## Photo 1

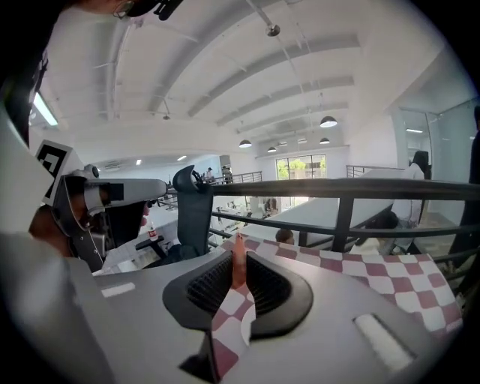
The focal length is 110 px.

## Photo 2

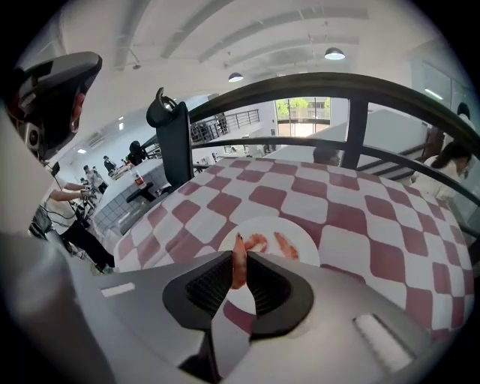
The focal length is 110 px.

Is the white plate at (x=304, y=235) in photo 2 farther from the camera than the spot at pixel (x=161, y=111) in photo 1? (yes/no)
no
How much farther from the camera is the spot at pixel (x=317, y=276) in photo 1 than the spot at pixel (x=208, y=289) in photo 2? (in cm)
18 cm
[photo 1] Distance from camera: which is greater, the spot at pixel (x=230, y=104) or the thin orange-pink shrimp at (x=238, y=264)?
the spot at pixel (x=230, y=104)
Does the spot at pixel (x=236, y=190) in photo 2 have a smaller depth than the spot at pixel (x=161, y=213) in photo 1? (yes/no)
yes
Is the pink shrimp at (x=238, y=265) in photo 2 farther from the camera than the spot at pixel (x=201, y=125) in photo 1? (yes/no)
no
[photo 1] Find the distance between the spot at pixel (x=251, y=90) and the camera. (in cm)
around 270 cm
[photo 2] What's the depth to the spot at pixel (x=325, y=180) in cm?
around 25 cm
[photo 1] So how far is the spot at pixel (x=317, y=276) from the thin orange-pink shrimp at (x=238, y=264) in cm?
around 32 cm
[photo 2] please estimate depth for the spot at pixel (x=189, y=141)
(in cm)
around 45 cm
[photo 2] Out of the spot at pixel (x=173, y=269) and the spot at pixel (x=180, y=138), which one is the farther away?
the spot at pixel (x=180, y=138)
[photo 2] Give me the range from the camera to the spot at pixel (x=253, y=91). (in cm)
around 32 cm
